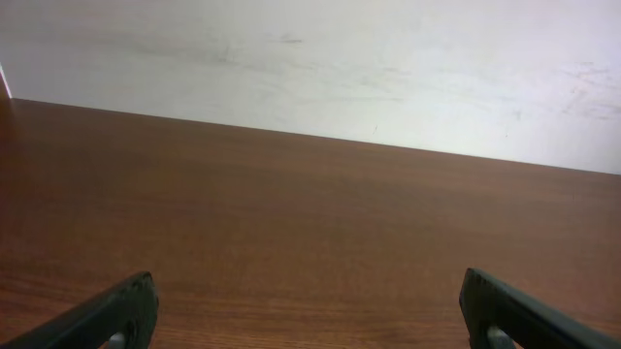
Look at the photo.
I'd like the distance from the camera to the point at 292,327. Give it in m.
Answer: 0.268
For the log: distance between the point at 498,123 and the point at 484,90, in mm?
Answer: 80
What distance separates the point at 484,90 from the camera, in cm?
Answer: 58.6
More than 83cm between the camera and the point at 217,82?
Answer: No.
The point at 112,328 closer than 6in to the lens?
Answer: Yes.
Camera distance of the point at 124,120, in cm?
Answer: 57.5
